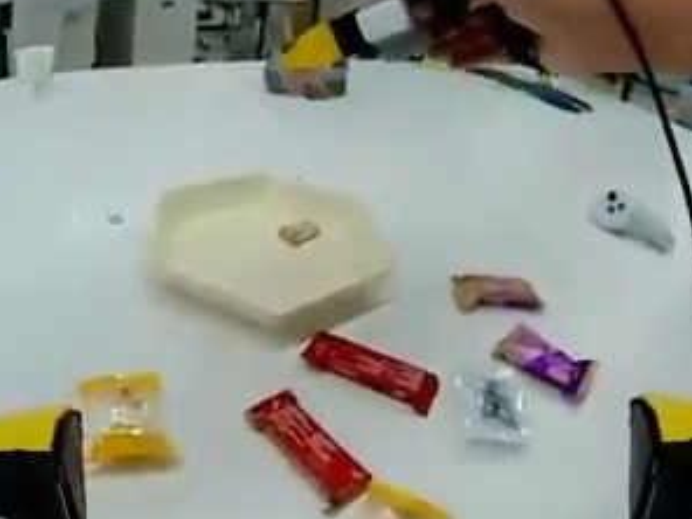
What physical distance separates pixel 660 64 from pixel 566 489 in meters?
0.270

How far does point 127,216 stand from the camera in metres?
0.459

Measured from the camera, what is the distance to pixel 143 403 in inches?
10.90

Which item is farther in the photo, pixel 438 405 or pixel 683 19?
pixel 438 405

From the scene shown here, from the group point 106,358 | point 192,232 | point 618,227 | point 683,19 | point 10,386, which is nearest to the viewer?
point 683,19

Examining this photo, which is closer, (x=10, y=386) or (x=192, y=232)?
(x=10, y=386)

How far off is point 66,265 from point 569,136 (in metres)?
1.005

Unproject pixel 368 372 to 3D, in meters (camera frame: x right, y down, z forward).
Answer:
(0.015, 0.078, 0.335)

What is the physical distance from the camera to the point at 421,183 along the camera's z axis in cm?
65.0

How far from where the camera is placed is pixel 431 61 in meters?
1.486

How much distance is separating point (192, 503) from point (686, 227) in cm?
79.7

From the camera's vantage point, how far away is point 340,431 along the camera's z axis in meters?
0.303

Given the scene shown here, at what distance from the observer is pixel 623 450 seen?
306mm

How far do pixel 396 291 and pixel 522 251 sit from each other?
18.5 centimetres

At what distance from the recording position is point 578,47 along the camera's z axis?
250 mm

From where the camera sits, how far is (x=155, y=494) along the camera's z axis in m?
0.238

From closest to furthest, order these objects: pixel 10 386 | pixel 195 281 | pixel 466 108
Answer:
pixel 10 386 → pixel 195 281 → pixel 466 108

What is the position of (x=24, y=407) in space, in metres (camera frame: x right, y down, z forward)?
(-0.199, 0.102, 0.255)

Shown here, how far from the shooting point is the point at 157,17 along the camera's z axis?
239.2cm

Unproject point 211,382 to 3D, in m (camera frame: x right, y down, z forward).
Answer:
(-0.089, 0.084, 0.317)

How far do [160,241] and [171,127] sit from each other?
0.345m

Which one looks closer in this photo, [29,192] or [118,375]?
[118,375]

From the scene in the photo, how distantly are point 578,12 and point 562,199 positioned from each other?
488 mm
